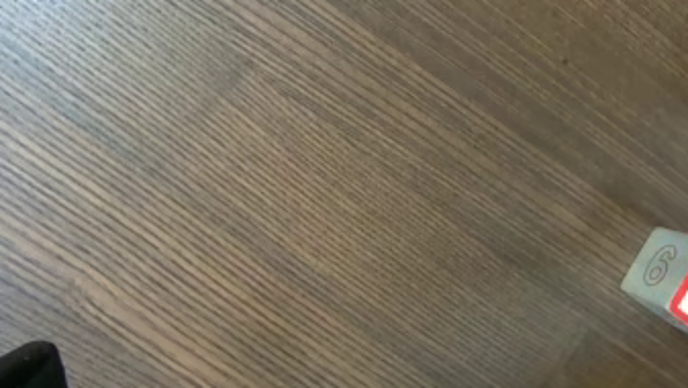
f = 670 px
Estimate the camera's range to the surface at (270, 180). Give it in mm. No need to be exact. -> 234 millimetres
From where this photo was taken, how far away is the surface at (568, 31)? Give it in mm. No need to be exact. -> 245 millimetres
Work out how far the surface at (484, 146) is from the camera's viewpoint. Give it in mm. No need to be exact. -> 244 millimetres
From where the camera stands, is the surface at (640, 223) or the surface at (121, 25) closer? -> the surface at (121, 25)
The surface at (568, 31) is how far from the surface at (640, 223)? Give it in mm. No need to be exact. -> 82 millimetres
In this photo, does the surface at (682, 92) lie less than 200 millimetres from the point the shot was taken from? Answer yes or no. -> no
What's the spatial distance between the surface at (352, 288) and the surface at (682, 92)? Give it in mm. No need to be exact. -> 153 millimetres
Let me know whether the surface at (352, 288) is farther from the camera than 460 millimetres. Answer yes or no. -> no
